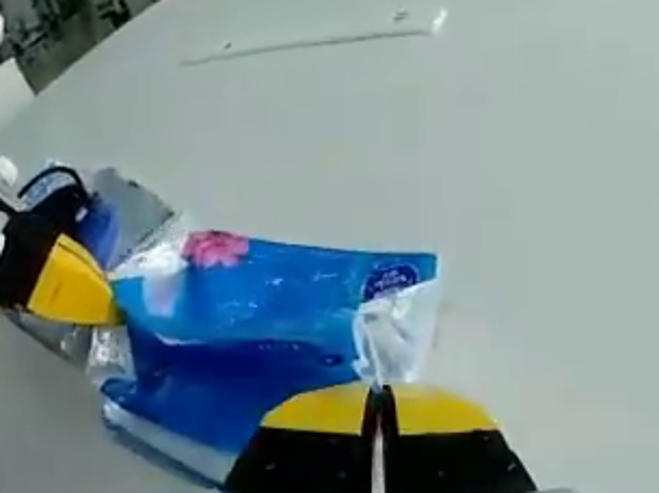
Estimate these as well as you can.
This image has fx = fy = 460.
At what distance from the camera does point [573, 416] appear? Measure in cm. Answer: 12.7
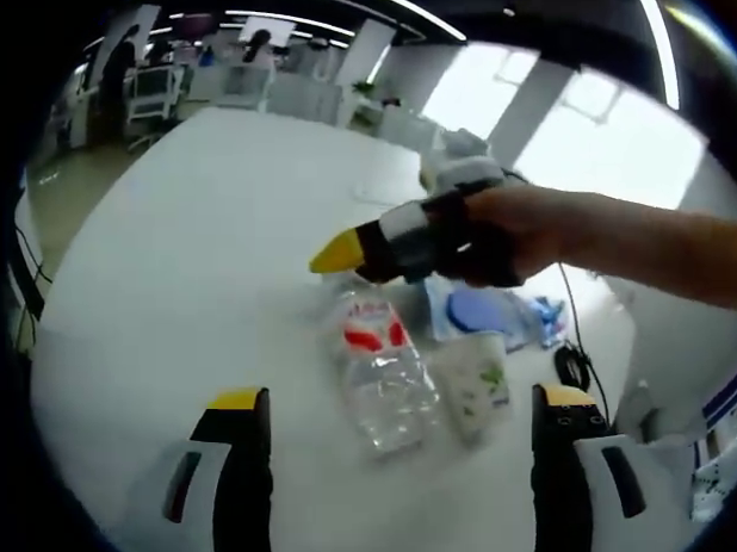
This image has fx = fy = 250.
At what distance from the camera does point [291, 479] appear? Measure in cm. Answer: 12.1
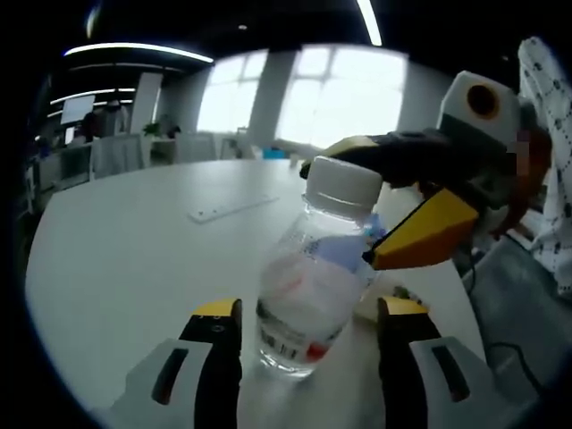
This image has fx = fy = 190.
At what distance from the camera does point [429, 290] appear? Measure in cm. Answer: 28.8
